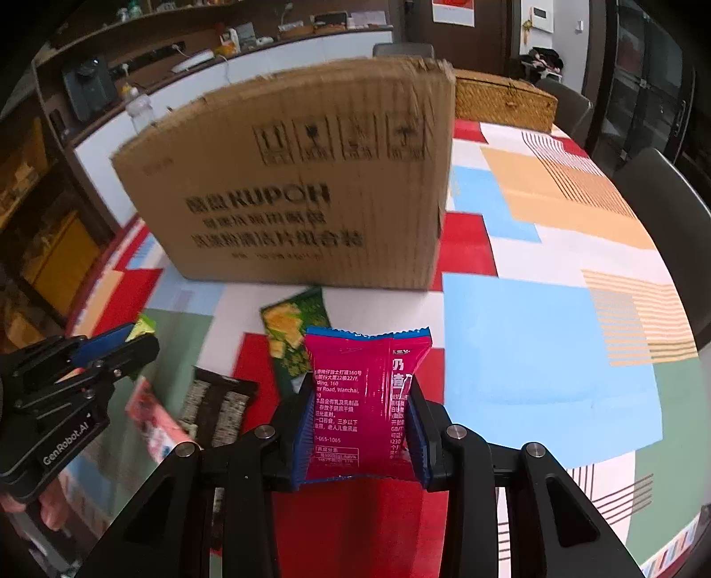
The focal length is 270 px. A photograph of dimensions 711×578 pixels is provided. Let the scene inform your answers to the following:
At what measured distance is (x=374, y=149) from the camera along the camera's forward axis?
0.368 feet

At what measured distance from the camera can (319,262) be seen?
0.618ft

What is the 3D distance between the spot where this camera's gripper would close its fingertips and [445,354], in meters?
0.075

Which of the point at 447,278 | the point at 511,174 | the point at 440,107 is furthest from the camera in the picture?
the point at 511,174

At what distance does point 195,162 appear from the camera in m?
0.123

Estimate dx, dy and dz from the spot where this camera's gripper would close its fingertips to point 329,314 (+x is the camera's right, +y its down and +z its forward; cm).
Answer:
(-2.3, -3.1, 7.5)

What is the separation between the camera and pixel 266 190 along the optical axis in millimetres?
139

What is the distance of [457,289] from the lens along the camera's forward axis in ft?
0.673

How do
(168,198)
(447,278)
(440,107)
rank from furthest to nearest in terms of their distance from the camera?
(447,278)
(168,198)
(440,107)

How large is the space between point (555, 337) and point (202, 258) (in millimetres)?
293

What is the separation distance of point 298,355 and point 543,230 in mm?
267

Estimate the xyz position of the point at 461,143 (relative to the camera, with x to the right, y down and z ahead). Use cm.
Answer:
(15.7, -25.2, 34.9)

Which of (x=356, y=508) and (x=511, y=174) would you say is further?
(x=511, y=174)

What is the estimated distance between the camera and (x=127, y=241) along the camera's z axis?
31.3cm

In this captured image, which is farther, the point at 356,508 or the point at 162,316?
the point at 162,316

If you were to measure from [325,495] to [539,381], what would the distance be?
16.0cm

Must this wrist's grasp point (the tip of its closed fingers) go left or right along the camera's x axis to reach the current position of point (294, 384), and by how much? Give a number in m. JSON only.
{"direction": "left", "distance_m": 0.042}

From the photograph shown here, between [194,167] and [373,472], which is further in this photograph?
[194,167]

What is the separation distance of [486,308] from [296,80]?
0.628ft

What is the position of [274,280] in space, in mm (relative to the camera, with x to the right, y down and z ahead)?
(-69, -21, 215)

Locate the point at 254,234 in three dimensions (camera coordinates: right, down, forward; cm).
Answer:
(-7.1, -4.9, 17.1)

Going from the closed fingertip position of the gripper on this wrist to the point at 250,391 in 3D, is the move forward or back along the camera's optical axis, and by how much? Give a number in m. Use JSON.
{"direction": "forward", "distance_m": 0.038}

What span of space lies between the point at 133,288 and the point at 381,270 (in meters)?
0.299

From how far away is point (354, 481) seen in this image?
13.9 centimetres

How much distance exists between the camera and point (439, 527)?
11.6 cm

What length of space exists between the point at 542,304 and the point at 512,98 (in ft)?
1.506

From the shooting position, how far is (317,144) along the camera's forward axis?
113 mm
